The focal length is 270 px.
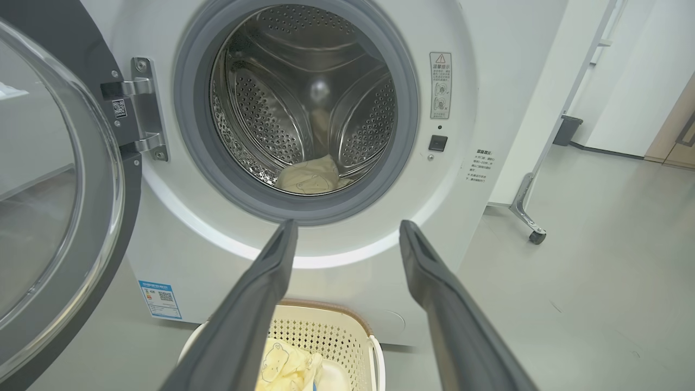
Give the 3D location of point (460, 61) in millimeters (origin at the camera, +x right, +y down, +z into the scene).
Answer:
(144, -162, 327)

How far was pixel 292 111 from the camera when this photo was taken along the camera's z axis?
0.703m

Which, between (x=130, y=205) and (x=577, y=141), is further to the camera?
(x=577, y=141)

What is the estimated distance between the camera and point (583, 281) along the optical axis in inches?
34.95

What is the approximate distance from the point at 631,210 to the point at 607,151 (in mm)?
1961

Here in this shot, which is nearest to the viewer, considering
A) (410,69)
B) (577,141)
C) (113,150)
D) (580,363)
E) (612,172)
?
(113,150)

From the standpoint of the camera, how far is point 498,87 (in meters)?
0.328

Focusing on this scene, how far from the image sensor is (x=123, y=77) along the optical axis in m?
0.331

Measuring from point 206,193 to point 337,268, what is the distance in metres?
0.253

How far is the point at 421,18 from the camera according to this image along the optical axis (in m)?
0.308

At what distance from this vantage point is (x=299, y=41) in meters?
0.612

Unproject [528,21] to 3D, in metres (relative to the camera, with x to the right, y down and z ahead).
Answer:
(0.210, -0.196, 0.293)

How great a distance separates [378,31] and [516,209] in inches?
45.27

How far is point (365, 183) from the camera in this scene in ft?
1.398

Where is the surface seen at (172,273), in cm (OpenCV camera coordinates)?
(-31.7, 15.1, 48.0)

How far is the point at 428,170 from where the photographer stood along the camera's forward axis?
400mm

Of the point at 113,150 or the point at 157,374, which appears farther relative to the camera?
the point at 157,374

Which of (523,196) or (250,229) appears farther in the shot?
(523,196)

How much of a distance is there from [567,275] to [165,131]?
123.0cm

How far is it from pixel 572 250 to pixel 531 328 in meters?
0.553

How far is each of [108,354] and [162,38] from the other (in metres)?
0.592

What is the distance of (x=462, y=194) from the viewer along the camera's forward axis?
0.399 metres

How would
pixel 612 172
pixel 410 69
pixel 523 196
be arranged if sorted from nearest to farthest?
pixel 410 69 < pixel 523 196 < pixel 612 172
